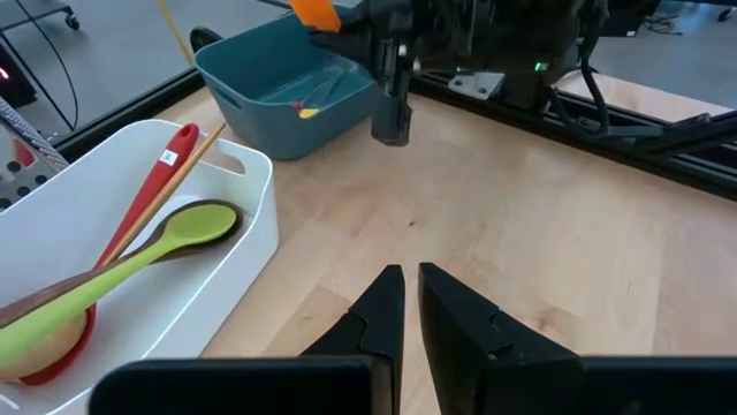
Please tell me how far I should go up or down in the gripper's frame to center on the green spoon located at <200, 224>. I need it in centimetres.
The up/down move of the end effector in its own frame that lines it up with the green spoon located at <200, 224> is 5.5 centimetres down.
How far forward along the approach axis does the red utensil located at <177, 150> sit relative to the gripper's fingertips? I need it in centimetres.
17.6 centimetres ahead.
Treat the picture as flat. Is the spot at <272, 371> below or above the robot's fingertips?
In the picture, the spot at <272, 371> is below the robot's fingertips.
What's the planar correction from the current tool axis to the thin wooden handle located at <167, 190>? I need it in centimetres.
Move 15.6 centimetres to the left and 2.1 centimetres down.
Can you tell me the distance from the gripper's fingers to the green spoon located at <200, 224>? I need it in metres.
0.238 metres from the fingertips.
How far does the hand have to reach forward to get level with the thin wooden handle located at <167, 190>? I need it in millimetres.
Approx. 157 millimetres.
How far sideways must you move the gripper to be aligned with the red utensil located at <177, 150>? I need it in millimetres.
It's 153 millimetres to the left.
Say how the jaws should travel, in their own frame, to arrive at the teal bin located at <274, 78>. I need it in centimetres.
In the end effector's frame, the offset from the fingertips to the teal bin located at <274, 78> is 13.3 centimetres to the left, 5.3 centimetres up and 39.9 centimetres forward.
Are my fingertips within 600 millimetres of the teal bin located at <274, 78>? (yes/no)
Yes.
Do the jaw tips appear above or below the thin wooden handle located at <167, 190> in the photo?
In the photo, the jaw tips are below the thin wooden handle located at <167, 190>.
